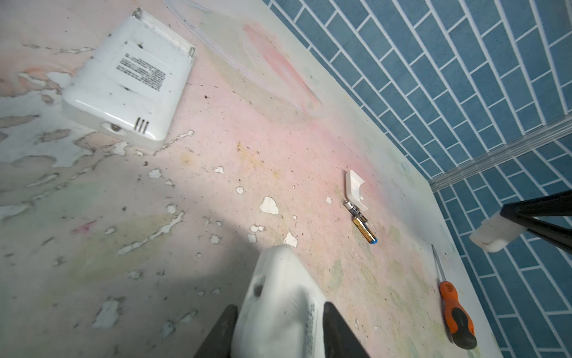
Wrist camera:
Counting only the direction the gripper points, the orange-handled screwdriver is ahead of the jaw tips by 12.3 centimetres.
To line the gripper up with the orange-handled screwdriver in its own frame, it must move 20.6 centimetres down.
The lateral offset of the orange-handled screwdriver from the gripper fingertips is 27.5 centimetres right.
